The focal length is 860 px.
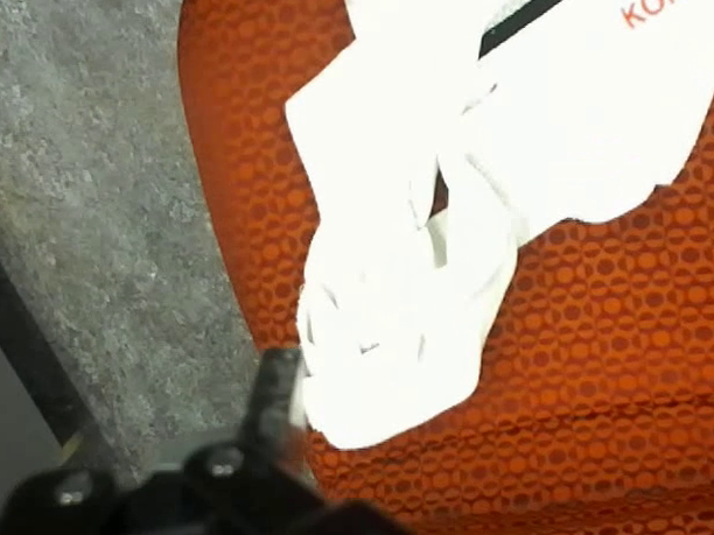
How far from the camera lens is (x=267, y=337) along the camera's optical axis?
65.3cm

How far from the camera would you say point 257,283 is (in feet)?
2.086

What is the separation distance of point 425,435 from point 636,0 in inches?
13.80

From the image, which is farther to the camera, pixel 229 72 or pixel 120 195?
pixel 120 195

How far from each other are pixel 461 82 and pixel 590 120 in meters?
0.091

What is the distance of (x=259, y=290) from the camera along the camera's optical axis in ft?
2.092

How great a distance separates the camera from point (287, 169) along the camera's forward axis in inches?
23.76

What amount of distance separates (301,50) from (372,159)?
90 mm

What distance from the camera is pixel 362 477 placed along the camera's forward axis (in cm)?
68.5

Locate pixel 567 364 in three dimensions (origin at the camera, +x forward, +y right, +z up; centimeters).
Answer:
(63.9, 15.7, -7.2)

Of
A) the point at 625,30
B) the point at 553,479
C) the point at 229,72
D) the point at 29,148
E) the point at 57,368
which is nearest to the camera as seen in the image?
the point at 625,30

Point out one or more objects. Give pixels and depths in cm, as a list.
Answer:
- scarf (572, 125): 56.7 cm

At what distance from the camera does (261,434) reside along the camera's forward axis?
12.6cm

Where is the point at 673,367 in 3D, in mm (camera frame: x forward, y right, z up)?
(624, 232, -73)

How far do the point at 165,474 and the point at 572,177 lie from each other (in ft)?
1.632

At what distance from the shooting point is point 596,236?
61.2cm

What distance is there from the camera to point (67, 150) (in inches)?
46.64

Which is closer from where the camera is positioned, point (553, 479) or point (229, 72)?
point (229, 72)
